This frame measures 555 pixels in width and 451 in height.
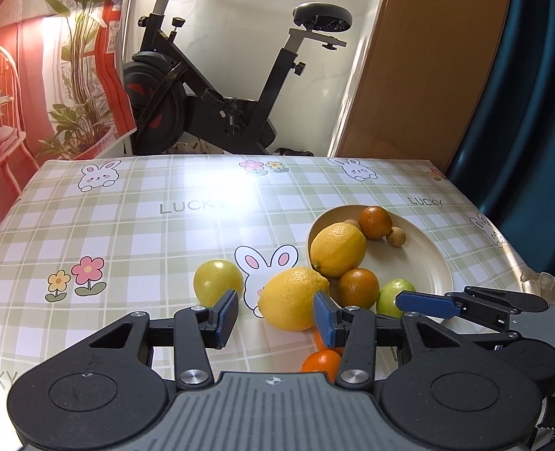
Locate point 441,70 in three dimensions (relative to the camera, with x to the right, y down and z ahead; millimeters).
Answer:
(391, -372, 487)

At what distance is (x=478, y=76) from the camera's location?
0.459 metres

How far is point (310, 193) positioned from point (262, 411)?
380 mm

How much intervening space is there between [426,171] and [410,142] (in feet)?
0.343

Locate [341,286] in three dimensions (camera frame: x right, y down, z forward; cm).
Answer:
(6.1, 5.8, 25.2)

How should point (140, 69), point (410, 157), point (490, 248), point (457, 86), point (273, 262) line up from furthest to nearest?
point (140, 69) → point (410, 157) → point (457, 86) → point (490, 248) → point (273, 262)

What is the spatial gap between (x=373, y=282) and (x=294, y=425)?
8.76 inches

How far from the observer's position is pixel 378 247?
0.341m

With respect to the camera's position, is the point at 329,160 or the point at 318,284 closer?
the point at 318,284

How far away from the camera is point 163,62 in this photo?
88.1 centimetres

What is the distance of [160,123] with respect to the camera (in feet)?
3.492

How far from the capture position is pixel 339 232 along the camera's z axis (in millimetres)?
269

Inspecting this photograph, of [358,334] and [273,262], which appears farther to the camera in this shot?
[273,262]

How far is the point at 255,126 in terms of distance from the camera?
3.396 feet

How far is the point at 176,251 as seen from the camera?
0.938ft

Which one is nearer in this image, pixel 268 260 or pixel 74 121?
pixel 268 260

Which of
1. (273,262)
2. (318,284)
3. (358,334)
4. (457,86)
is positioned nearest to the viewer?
(358,334)

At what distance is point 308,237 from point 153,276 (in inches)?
6.77

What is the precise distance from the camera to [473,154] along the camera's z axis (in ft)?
1.842

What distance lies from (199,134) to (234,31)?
534mm

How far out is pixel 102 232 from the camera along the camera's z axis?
0.282 m

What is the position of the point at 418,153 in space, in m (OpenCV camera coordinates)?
(0.381, -0.196, 0.647)

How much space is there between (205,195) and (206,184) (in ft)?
0.089
